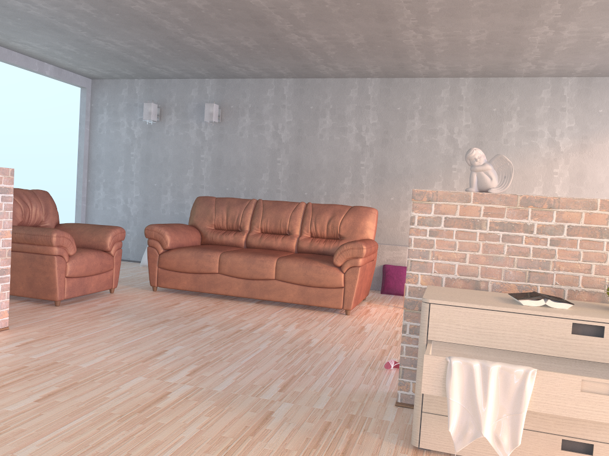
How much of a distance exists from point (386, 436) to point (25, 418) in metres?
1.49

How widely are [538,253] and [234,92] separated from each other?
508 cm

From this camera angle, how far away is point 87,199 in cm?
736

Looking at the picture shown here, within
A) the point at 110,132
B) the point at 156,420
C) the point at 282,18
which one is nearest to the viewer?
the point at 156,420

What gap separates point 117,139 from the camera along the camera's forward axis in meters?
7.20

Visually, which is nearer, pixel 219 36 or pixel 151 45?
pixel 219 36

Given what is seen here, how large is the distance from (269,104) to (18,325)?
400 centimetres

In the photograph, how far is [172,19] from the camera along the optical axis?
457cm

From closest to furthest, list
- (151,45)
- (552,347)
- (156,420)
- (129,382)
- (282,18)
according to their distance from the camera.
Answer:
(552,347) < (156,420) < (129,382) < (282,18) < (151,45)

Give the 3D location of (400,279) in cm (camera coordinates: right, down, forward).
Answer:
(106, 57, 584)

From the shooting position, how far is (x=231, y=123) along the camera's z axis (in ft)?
22.0

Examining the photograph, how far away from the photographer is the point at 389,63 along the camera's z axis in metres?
5.51

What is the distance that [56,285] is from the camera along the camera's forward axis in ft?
13.7

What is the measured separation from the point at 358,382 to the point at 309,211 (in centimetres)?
277

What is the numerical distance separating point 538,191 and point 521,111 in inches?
34.9

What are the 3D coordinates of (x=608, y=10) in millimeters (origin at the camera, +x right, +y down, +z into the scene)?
(2176, -1559, 3772)

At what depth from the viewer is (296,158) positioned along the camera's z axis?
6.49 meters

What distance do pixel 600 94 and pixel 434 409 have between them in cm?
481

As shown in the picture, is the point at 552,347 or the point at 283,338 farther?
the point at 283,338

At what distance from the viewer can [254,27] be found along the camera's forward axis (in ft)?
15.2

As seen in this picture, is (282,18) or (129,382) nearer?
(129,382)

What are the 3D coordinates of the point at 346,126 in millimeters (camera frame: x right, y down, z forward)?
(501, -1218, 6298)

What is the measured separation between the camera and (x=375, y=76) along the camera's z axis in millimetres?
6101
